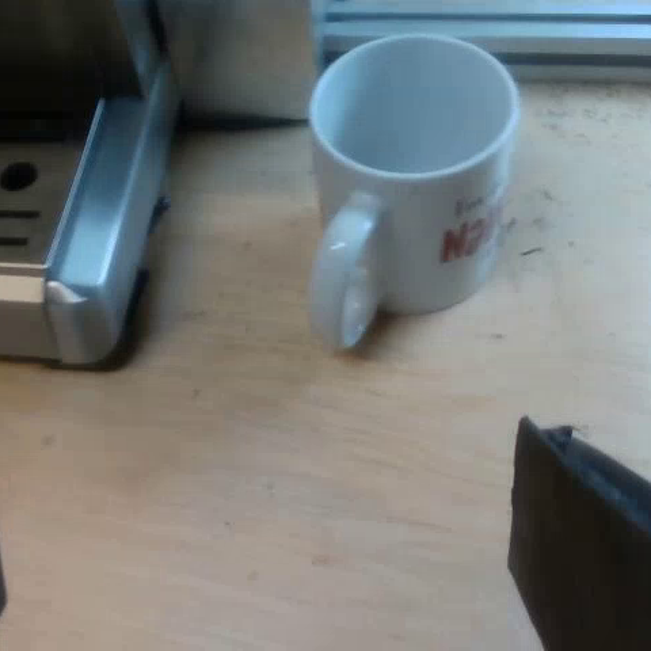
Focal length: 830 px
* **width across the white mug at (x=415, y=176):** 73 millimeters
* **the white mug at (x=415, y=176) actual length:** 119 millimeters
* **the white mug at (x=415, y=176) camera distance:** 308 millimeters
